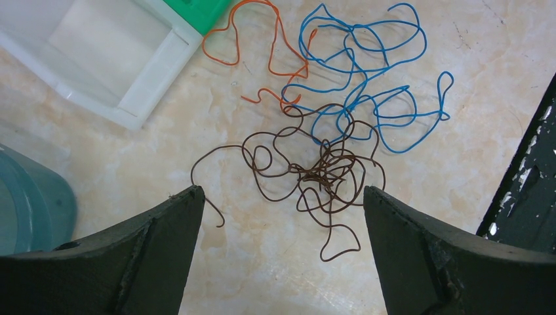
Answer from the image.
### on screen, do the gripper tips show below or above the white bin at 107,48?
Below

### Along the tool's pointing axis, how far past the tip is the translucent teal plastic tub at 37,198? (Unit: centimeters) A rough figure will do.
5 centimeters

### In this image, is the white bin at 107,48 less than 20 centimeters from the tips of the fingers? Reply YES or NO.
NO

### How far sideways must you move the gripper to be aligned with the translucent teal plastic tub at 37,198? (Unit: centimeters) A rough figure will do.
Left: 22 centimeters

